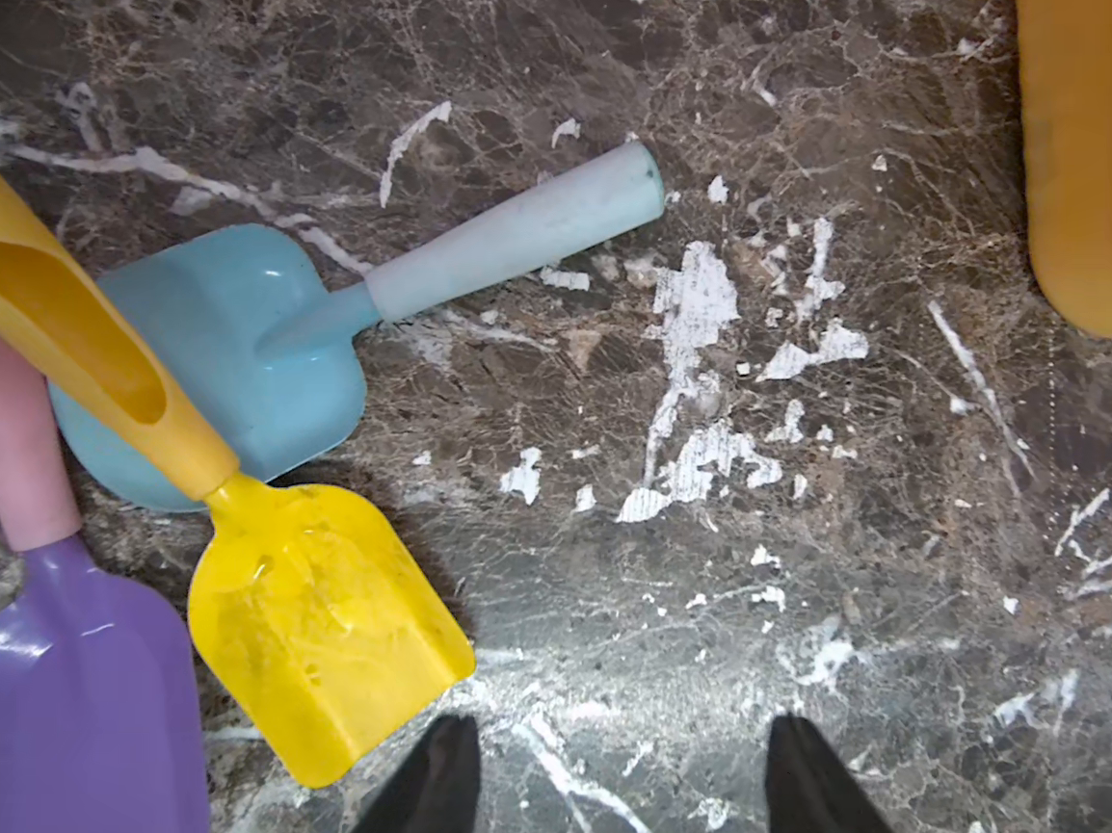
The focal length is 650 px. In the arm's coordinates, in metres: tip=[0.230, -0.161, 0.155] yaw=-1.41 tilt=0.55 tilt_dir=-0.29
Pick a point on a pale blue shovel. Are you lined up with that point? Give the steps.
Pale blue shovel: at (220, 349)
Spot straight below the gripper: (519, 541)
Offset right in the image ≈ -0.095 m
Offset up in the image ≈ 0.065 m
Image right, in the arm's axes = (cos(yaw), sin(yaw)) = (cos(-1.41), sin(-1.41)) = (0.160, -0.987)
Image up, in the arm's axes = (-sin(yaw), cos(yaw)) = (0.987, 0.160)
Move = offset right · image right + offset up · image up = -0.095 · (0.160, -0.987) + 0.065 · (0.987, 0.160) = (0.049, 0.104) m
New position = tip + move = (0.230, -0.161) + (0.049, 0.104) = (0.279, -0.057) m
Distance to move = √(0.049² + 0.104²) = 0.115 m
Lined up (within 0.02 m)? 0.115 ≥ 0.02, so no
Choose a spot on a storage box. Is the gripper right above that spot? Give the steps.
Storage box: at (1089, 108)
Spot straight below the gripper: (519, 541)
Offset right in the image ≈ 0.199 m
Offset up in the image ≈ 0.145 m
Image right, in the arm's axes = (cos(yaw), sin(yaw)) = (cos(-1.41), sin(-1.41)) = (0.160, -0.987)
Image up, in the arm's axes = (-sin(yaw), cos(yaw)) = (0.987, 0.160)
Move = offset right · image right + offset up · image up = 0.199 · (0.160, -0.987) + 0.145 · (0.987, 0.160) = (0.175, -0.173) m
New position = tip + move = (0.230, -0.161) + (0.175, -0.173) = (0.405, -0.334) m
Distance to move = √(0.175² + (-0.173)²) = 0.246 m
Lined up (within 0.02 m)? 0.246 ≥ 0.02, so no
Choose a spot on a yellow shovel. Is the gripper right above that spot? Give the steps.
Yellow shovel: at (318, 618)
Spot straight below the gripper: (519, 541)
Offset right in the image ≈ -0.068 m
Offset up in the image ≈ -0.020 m
Image right, in the arm's axes = (cos(yaw), sin(yaw)) = (cos(-1.41), sin(-1.41)) = (0.160, -0.987)
Image up, in the arm's axes = (-sin(yaw), cos(yaw)) = (0.987, 0.160)
Move = offset right · image right + offset up · image up = -0.068 · (0.160, -0.987) + (-0.020) · (0.987, 0.160) = (-0.031, 0.064) m
New position = tip + move = (0.230, -0.161) + (-0.031, 0.064) = (0.199, -0.097) m
Distance to move = √((-0.031)² + 0.064²) = 0.071 m
Lined up (within 0.02 m)? 0.071 ≥ 0.02, so no
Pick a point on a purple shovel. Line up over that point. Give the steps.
Purple shovel: at (67, 729)
Spot straight below the gripper: (519, 541)
Offset right in the image ≈ -0.136 m
Offset up in the image ≈ -0.043 m
Image right, in the arm's axes = (cos(yaw), sin(yaw)) = (cos(-1.41), sin(-1.41)) = (0.160, -0.987)
Image up, in the arm's axes = (-sin(yaw), cos(yaw)) = (0.987, 0.160)
Move = offset right · image right + offset up · image up = -0.136 · (0.160, -0.987) + (-0.043) · (0.987, 0.160) = (-0.064, 0.127) m
New position = tip + move = (0.230, -0.161) + (-0.064, 0.127) = (0.166, -0.034) m
Distance to move = √((-0.064)² + 0.127²) = 0.142 m
Lined up before moving (within 0.02 m)? 0.142 ≥ 0.02, so no
